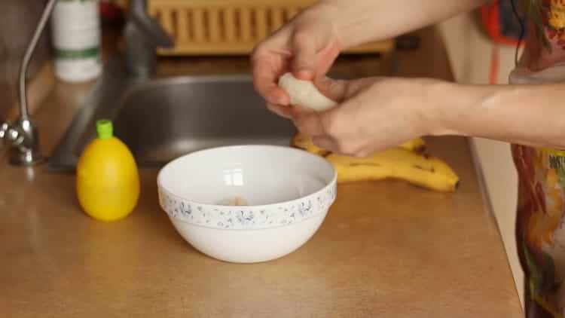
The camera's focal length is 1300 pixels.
> Does the stainless steel sink sit beyond the 0.9 m mark from the camera?
yes
> What distance is the white ceramic bowl from the camera at in meters?
1.40 m
> What depth does the camera see point (x=346, y=221) at in meters?
1.39 m
> Is the gap between the camera and point (x=315, y=94) smaller than 2.5 m?
yes
> Can you tell if point (x=103, y=246) is more than 0.57 m away from the camera?
yes
> camera to point (x=186, y=173) distance pls
Give it in meters.
1.37 m
